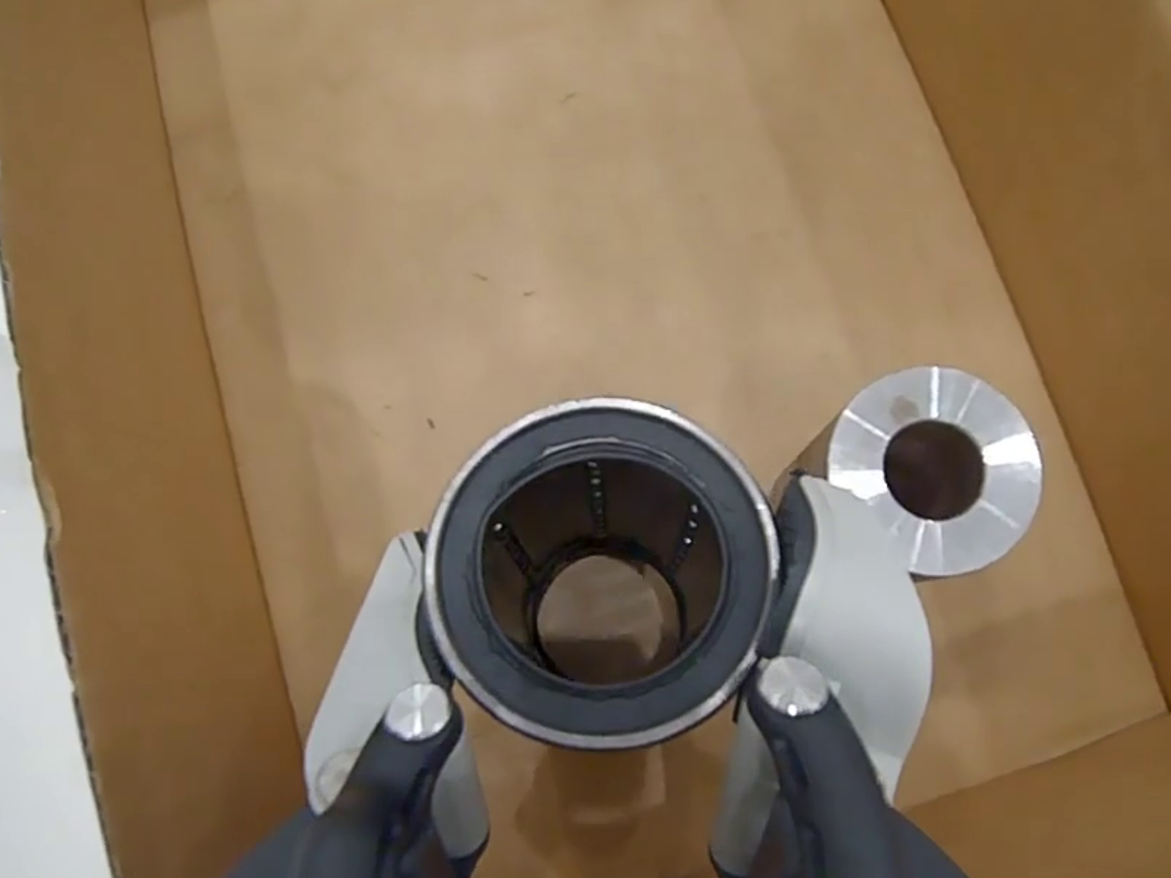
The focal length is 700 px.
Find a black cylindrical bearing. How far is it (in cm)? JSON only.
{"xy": [644, 650], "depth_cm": 16.1}
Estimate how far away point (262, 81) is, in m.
0.19
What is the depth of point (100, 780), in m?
0.10
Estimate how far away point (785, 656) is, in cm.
9.2
